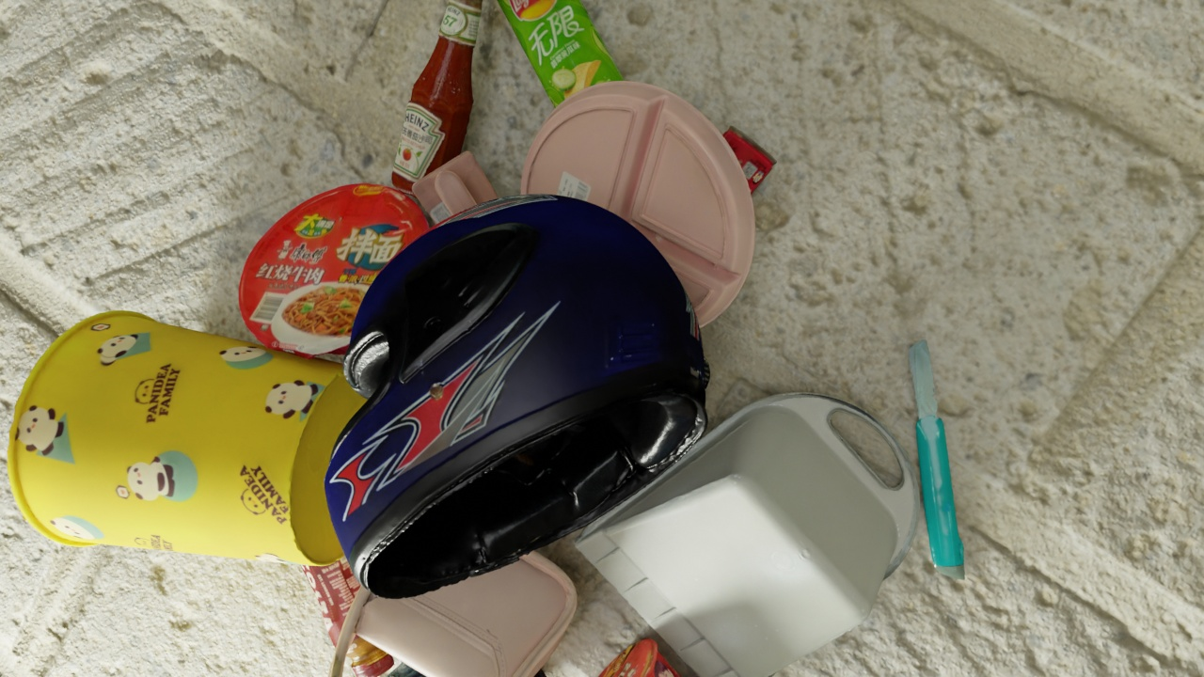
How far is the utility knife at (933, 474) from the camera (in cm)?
76.1
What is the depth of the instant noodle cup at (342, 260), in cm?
82.4
